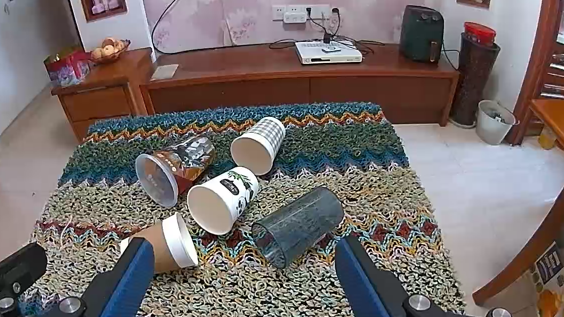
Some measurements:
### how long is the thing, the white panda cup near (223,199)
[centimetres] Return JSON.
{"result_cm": 10.1}

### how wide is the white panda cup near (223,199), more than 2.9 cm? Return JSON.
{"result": true}

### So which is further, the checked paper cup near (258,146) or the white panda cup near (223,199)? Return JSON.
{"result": "checked paper cup"}

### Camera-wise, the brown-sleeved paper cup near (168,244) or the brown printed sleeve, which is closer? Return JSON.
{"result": "brown-sleeved paper cup"}

